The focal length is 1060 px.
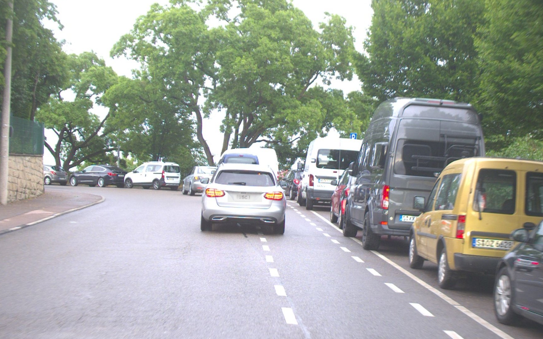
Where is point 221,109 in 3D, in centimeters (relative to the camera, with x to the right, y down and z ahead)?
(-311, -367, 6581)

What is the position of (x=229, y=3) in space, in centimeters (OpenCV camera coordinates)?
(-282, -1100, 7076)

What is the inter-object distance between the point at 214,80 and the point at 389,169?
169 ft

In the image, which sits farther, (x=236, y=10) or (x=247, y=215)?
(x=236, y=10)

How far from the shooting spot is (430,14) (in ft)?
87.4

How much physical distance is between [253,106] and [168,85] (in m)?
6.31

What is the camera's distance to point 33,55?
1362 inches

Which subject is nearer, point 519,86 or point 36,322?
point 36,322

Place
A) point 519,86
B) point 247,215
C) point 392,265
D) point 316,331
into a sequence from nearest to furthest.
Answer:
1. point 316,331
2. point 392,265
3. point 519,86
4. point 247,215

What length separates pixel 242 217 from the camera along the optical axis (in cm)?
2115

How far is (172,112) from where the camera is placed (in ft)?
246

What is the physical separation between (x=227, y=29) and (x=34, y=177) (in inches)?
1083

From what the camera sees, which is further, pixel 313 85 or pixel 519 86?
pixel 313 85

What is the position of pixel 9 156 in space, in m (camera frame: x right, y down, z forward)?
(-8.31, -0.43, 33.68)

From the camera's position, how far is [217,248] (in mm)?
18306

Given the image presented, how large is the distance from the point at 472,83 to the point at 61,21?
15625mm

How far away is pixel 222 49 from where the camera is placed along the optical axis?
64880 mm

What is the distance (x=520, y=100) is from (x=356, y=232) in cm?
619

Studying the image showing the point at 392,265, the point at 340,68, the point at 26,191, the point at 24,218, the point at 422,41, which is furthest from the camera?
the point at 340,68

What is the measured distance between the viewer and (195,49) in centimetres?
6693

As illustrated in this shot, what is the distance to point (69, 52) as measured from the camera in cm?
3487

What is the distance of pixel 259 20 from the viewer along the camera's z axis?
6421cm

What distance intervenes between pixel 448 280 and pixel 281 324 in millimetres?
4701
